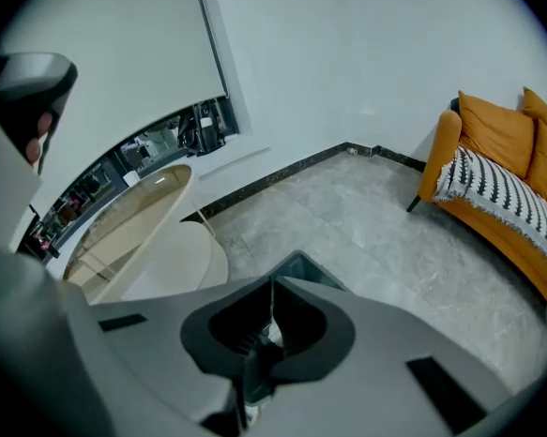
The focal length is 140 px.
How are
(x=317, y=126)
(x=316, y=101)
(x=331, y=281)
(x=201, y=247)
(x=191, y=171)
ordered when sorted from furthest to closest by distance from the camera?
(x=317, y=126) > (x=316, y=101) > (x=201, y=247) > (x=191, y=171) > (x=331, y=281)

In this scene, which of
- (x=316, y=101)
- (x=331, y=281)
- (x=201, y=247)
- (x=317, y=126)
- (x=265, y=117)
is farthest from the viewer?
(x=317, y=126)

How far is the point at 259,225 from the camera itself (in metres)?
0.793

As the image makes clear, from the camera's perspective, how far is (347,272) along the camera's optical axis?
511 mm

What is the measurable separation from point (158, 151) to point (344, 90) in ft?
5.267

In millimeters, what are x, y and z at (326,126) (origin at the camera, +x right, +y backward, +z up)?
(443, -995, 759)

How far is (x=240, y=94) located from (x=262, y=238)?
80.5 cm

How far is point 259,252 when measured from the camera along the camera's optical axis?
66.7 cm

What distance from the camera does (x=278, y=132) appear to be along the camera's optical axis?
838 mm

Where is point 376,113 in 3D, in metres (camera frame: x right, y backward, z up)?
(0.874, -0.858, 0.870)

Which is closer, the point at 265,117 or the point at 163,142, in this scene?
the point at 265,117

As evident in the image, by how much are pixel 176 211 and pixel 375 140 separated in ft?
5.021

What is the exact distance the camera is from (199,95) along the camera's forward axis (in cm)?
61.7

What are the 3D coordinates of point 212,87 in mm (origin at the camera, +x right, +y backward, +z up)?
(-376, -626, 790)

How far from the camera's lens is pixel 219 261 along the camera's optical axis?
1.701 ft

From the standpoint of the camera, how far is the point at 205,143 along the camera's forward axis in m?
0.676

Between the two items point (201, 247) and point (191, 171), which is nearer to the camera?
point (191, 171)

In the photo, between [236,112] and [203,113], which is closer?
[203,113]

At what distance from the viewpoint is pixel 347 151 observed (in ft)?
4.069

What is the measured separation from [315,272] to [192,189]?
1.099ft

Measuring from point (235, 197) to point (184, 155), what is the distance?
19.01 inches

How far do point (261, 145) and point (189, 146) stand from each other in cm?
43.0

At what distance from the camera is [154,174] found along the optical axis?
50.2cm
